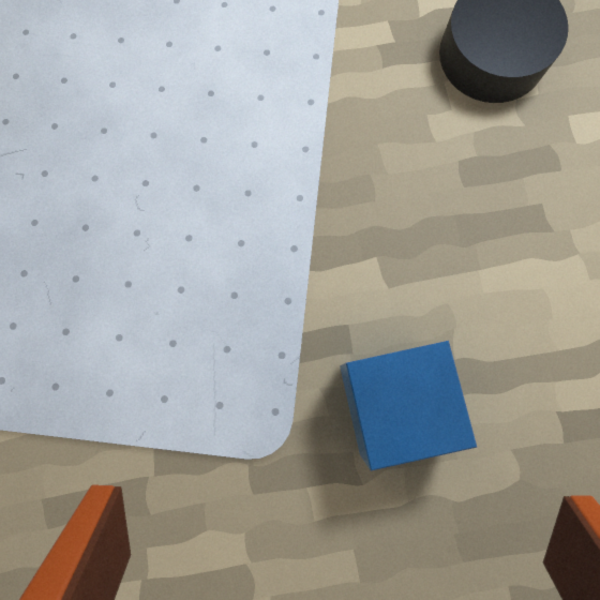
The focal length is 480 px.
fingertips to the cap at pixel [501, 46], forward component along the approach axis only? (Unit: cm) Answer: 16.7
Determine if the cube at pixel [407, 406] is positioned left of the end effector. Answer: no
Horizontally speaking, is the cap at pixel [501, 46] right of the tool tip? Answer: yes
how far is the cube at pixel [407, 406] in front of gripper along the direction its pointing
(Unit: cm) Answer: 7.4
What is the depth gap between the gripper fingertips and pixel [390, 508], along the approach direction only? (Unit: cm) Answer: 8.3
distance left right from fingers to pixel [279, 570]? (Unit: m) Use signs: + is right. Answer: -0.015
